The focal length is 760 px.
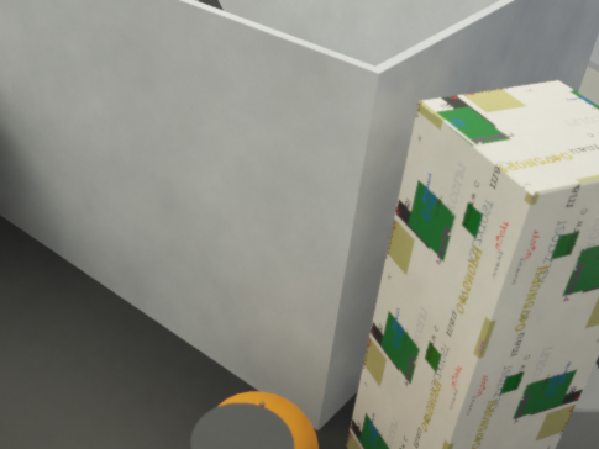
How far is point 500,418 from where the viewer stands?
33.6cm

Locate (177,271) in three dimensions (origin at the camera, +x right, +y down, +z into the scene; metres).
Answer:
(-0.074, 0.029, 0.456)

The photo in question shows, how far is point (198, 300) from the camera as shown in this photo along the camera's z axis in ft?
1.493

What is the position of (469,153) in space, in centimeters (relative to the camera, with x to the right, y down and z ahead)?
(6.1, -2.5, 28.2)

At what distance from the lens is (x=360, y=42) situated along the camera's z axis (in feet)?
2.187

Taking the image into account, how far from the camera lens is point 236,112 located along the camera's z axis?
0.368 metres

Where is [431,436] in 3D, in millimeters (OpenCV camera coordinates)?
(58, 94, 342)

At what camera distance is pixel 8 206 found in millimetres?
559

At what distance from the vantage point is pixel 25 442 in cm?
40.7

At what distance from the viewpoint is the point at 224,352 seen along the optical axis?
462mm

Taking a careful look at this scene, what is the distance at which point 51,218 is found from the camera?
20.68 inches

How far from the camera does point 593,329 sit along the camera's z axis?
0.324m
